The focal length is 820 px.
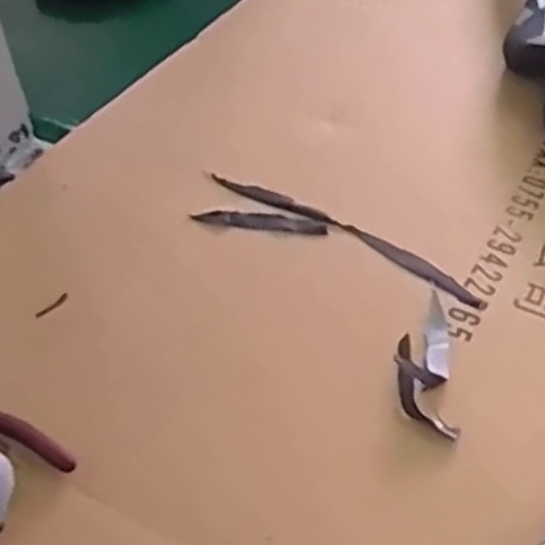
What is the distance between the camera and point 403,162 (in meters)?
0.665

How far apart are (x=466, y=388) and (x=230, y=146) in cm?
25.6

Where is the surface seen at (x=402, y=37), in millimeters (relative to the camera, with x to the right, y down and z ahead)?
(122, -220, 752)

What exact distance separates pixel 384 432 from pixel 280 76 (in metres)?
0.337

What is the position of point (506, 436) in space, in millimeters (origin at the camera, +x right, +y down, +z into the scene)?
(126, 88, 437)

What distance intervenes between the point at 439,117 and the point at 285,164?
0.519 ft

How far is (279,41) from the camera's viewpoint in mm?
718

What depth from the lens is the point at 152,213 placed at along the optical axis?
56.9 cm

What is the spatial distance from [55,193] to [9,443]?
19.8 cm

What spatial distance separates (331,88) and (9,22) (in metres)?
0.409

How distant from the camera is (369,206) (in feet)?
2.179

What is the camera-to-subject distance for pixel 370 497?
1.375 feet

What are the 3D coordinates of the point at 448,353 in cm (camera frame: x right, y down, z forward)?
(10.3, 4.7, 47.3)

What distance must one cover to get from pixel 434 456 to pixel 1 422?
226 millimetres

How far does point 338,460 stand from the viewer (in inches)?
16.94

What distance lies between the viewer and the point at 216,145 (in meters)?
0.607

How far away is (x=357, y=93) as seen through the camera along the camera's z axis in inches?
26.77

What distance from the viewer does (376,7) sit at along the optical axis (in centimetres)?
77.4
